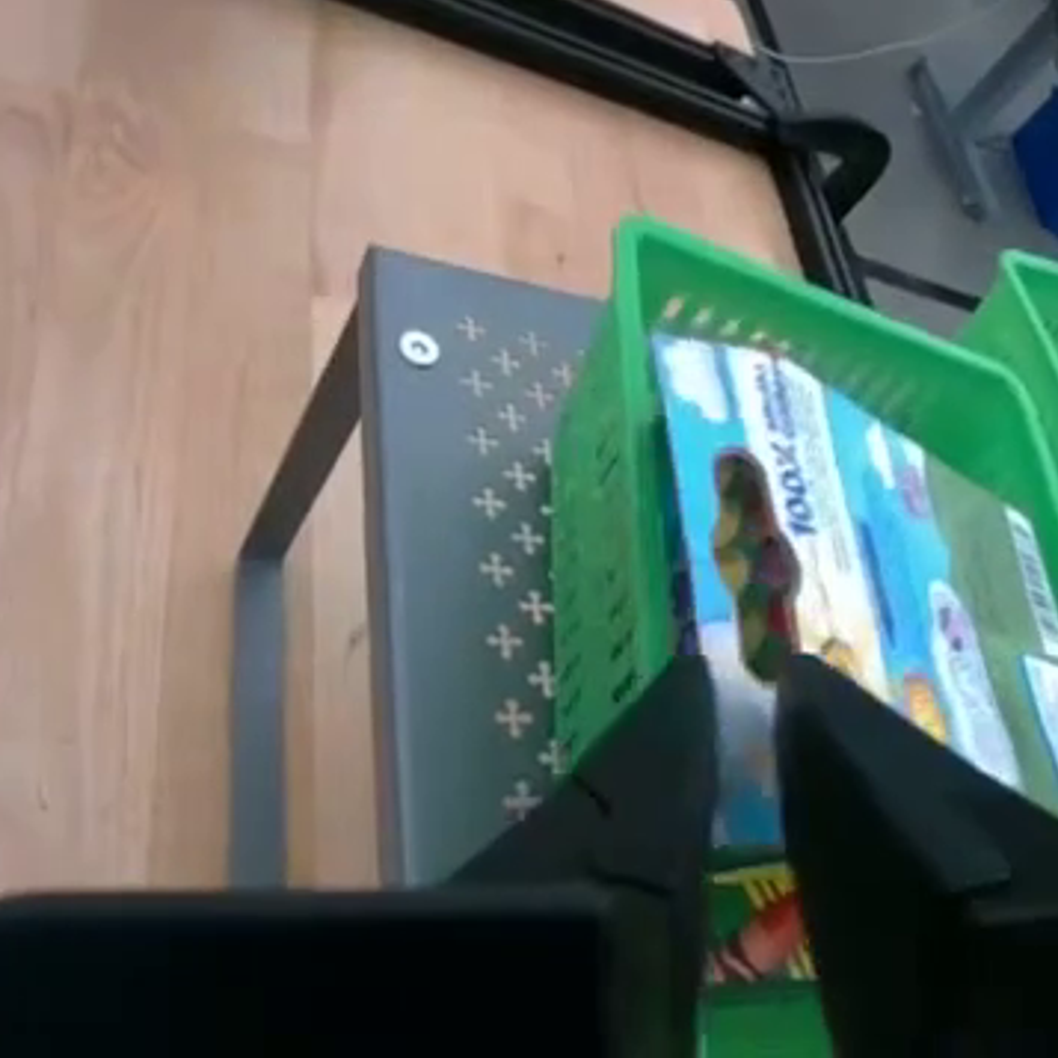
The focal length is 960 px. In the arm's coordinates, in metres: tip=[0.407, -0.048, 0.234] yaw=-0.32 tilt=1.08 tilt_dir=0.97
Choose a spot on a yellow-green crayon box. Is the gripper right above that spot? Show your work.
Yellow-green crayon box: at (807, 555)
Where the gripper would land: (312, 1031)
Error right in the image ≈ 0.018 m
Error up in the image ≈ 0.030 m
Image right, in the arm's axes = (cos(yaw), sin(yaw)) = (cos(-0.32), sin(-0.32)) = (0.949, -0.315)
Image up, in the arm's axes = (-sin(yaw), cos(yaw)) = (0.315, 0.949)
Move = error right × image right + error up × image up = 0.018 × (0.949, -0.315) + 0.030 × (0.315, 0.949) = (0.027, 0.023) m
New position = tip + move = (0.407, -0.048) + (0.027, 0.023) = (0.434, -0.025) m
Length of the move = √(0.027² + 0.023²) = 0.035 m
Lined up (within 0.02 m)? 0.035 ≥ 0.02, so no
